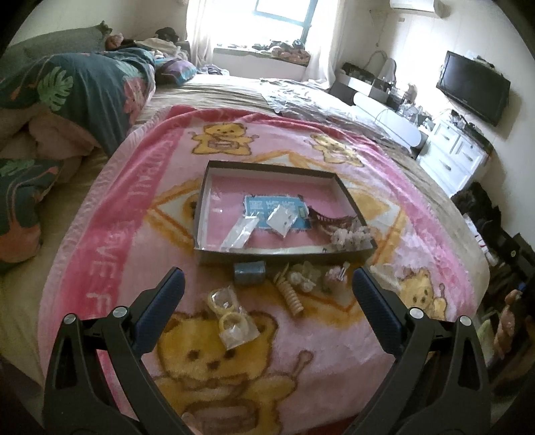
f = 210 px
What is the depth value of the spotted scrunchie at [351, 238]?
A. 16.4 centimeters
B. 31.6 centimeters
B. 31.6 centimeters
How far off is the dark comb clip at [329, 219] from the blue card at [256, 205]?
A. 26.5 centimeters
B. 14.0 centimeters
B. 14.0 centimeters
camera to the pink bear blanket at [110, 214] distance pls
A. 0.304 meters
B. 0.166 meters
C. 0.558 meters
A. 0.304 meters
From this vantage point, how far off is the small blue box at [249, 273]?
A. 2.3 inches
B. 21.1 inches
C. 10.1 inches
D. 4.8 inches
C. 10.1 inches
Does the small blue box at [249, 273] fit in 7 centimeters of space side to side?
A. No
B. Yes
B. Yes
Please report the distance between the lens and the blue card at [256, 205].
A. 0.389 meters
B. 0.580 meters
A. 0.389 meters
